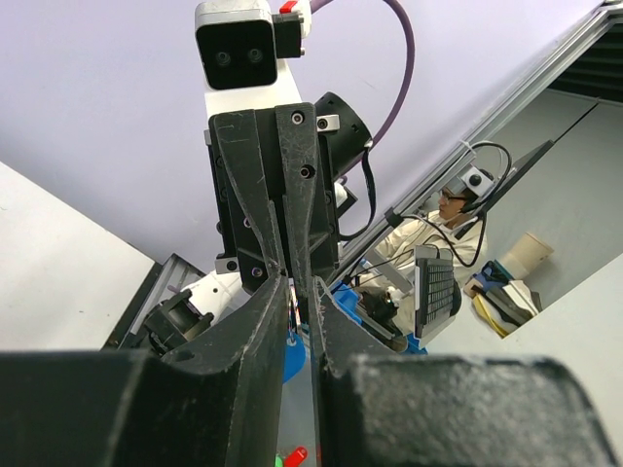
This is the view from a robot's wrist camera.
Between the spot at pixel (466, 91) and the spot at pixel (527, 330), the one more in the foreground is the spot at pixel (466, 91).
The range from the camera to the spot at pixel (593, 200) is 282 cm.
The actual distance between the spot at pixel (593, 200) and the spot at pixel (466, 91) is close to 277 cm.
The spot at pixel (513, 228) appears at a camera distance of 316 cm.
Comparing the spot at pixel (602, 174) and the spot at pixel (217, 249), the smaller distance from the camera belongs to the spot at pixel (217, 249).
Straight-line distance, the spot at pixel (513, 228) to the spot at pixel (602, 174): 73 cm.
From the viewpoint of this photo, the spot at pixel (507, 321) is 249 cm away.
